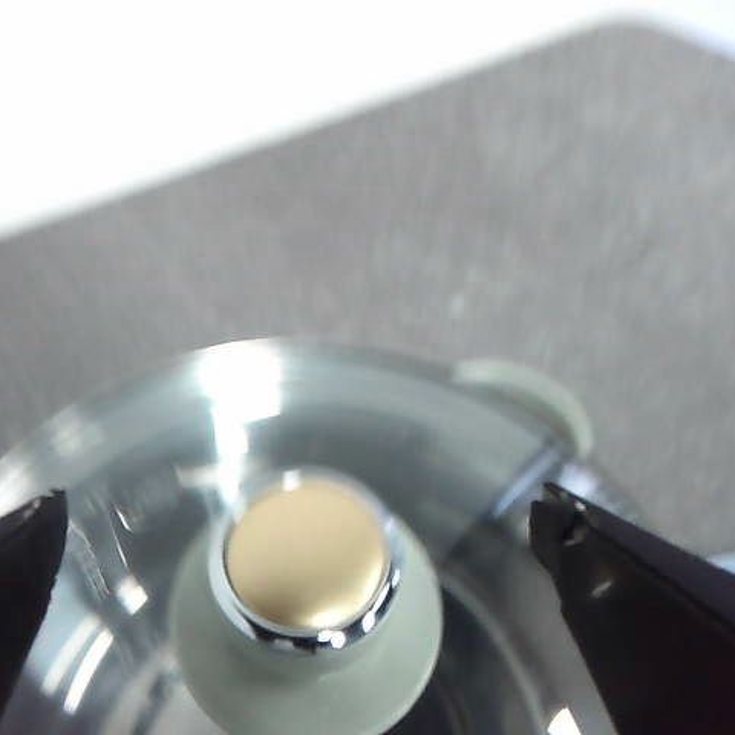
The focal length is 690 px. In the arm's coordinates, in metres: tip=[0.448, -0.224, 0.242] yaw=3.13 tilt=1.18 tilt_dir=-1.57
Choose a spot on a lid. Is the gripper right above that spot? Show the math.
Lid: pixel (178, 450)
Where the gripper would land: (308, 618)
Gap right in the picture: about -0.051 m
Gap up in the picture: about 0.096 m
Picture right, in the arm's axes = (cos(yaw), sin(yaw)) = (cos(3.13), sin(3.13)) = (-1.000, 0.012)
Picture up, in the arm's axes = (-sin(yaw), cos(yaw)) = (-0.012, -1.000)
Move = gap right * picture right + gap up * picture up = -0.051 * (-1.000, 0.012) + 0.096 * (-0.012, -1.000) = (0.050, -0.097) m
New position = tip + move = (0.448, -0.224) + (0.050, -0.097) = (0.498, -0.321) m
Distance to move = sqrt(0.050^2 + (-0.097)^2) = 0.109 m
Lined up (within 0.02 m)? 0.109 >= 0.02, so no
